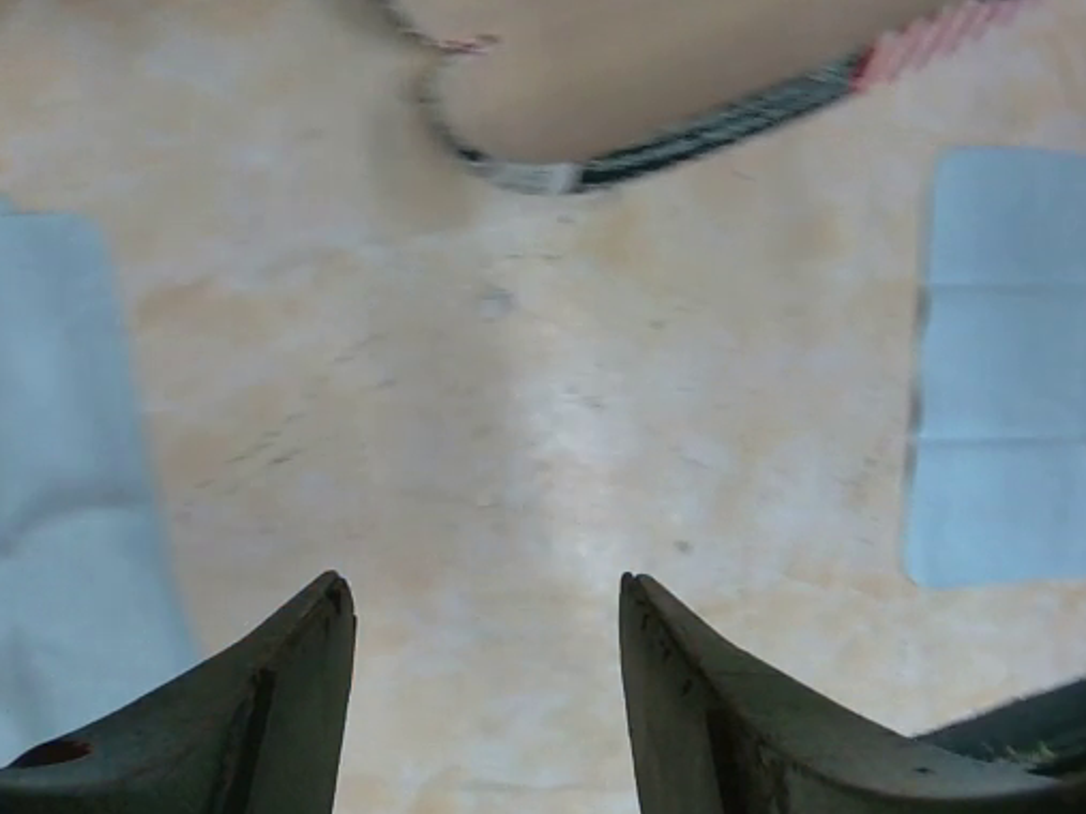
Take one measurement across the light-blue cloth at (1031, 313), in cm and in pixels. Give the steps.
Actual size ≈ 13.9 cm
Endpoints: (1031, 151), (1031, 579)
Size in the image = 579 − 151 = 428 px
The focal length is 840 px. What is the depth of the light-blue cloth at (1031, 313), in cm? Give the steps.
Distance from the camera = focal length × actual size / size in the image = 840 × 13.9 / 428 = 27.3 cm
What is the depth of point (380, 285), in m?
0.213
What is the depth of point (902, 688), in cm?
27.4
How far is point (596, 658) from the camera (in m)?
0.244
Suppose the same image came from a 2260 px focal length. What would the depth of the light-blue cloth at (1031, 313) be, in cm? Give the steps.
Distance from the camera = focal length × actual size / size in the image = 2260 × 13.9 / 428 = 73.4 cm
